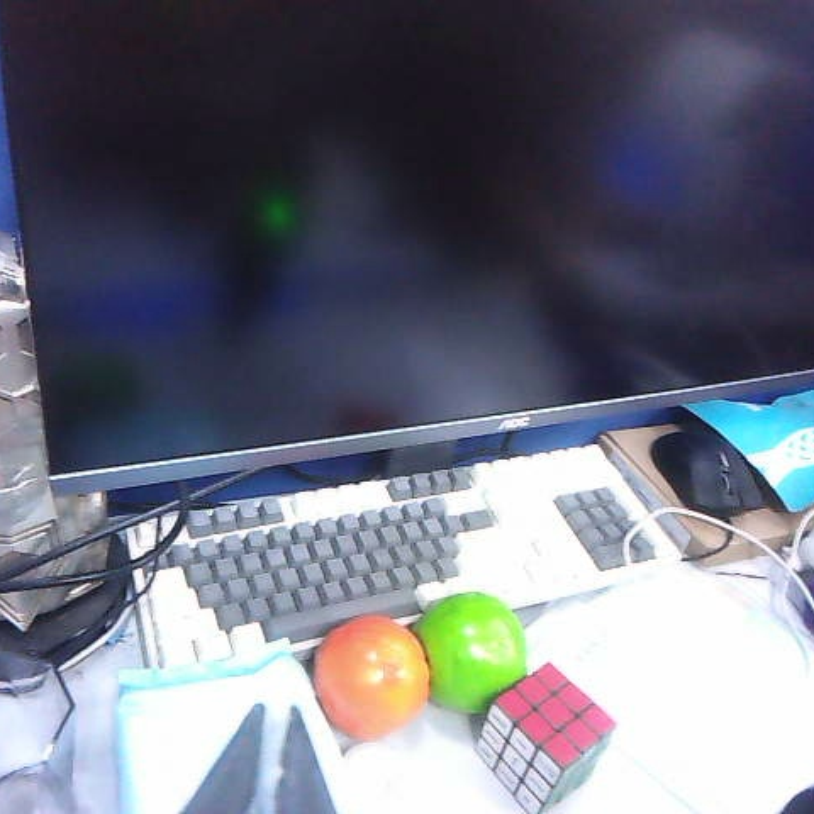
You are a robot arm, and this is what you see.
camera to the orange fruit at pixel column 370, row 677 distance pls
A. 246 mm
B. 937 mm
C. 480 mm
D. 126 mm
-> C.
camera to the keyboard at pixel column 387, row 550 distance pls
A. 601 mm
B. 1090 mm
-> A.
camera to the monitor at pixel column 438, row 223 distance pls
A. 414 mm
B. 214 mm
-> A.
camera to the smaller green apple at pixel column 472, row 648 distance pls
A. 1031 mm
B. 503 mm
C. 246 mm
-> B.
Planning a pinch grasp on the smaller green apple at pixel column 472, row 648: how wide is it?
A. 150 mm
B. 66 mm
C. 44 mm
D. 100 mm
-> B.
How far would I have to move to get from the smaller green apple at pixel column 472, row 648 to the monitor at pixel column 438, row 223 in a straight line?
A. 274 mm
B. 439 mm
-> A.
